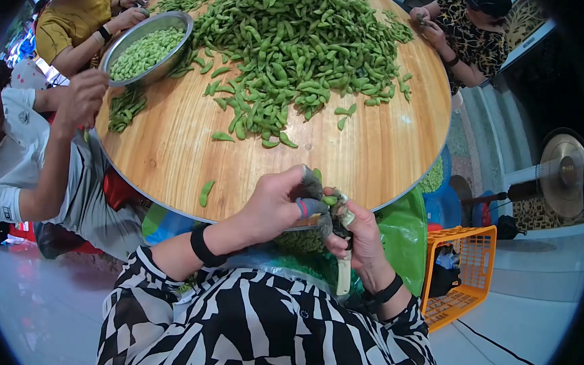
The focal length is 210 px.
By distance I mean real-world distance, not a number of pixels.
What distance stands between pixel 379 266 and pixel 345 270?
0.183 feet

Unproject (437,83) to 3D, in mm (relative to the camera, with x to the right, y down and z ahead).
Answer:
(453, -307, 469)

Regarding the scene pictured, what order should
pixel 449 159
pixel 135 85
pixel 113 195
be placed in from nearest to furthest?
1. pixel 135 85
2. pixel 113 195
3. pixel 449 159

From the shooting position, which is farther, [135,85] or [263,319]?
[135,85]

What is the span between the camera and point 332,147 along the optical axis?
0.383 m

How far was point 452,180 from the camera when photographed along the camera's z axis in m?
1.207

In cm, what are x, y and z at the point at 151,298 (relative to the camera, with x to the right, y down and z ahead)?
(-17.4, 14.3, 18.3)

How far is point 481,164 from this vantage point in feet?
3.920

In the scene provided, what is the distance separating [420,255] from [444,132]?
0.339 metres

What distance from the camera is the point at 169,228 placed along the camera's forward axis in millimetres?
440

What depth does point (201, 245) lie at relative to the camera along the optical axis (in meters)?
0.257

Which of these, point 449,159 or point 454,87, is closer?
point 454,87

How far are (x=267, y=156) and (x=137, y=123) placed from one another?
0.970ft

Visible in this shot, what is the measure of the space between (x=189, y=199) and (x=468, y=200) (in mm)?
1648

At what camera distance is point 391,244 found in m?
0.492

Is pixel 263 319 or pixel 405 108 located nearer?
pixel 263 319

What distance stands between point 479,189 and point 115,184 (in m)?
2.298

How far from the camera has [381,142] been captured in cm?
40.2

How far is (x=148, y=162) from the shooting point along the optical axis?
1.079 ft

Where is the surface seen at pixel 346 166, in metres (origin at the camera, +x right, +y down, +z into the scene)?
(0.103, -0.030, 0.382)

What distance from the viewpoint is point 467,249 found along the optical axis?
24.10 inches

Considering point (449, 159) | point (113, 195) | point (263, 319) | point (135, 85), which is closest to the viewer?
point (263, 319)

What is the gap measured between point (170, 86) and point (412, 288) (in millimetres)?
767
